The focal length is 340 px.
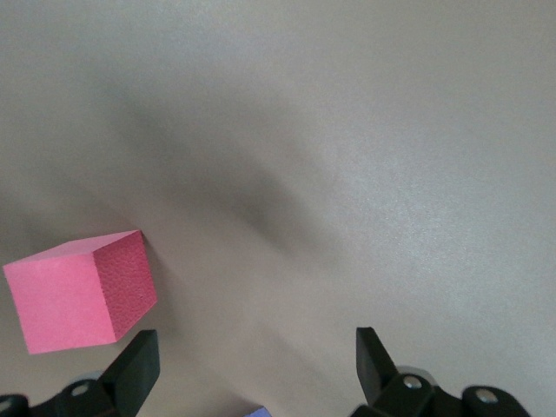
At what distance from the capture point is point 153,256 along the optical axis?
256 millimetres

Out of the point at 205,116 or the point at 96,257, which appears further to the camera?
the point at 205,116

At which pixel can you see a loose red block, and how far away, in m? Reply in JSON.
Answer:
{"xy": [78, 291], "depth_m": 0.201}

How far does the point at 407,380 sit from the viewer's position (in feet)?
0.341

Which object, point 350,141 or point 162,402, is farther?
point 162,402

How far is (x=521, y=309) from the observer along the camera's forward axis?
0.798ft

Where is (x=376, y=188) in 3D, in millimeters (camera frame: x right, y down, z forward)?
(68, -15, 235)

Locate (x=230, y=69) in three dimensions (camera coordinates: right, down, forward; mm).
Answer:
(-34, -95, 228)

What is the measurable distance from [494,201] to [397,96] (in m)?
0.100

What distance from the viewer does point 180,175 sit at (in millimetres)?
243

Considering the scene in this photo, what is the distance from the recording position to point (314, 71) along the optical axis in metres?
0.224

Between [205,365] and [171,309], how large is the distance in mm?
53

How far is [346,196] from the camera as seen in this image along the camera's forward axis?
0.238 metres

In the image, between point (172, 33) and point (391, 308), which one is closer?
point (172, 33)

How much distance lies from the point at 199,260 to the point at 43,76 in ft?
0.564

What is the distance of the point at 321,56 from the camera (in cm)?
22.2

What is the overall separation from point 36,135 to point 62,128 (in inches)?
0.87

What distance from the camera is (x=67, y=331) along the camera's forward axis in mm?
206
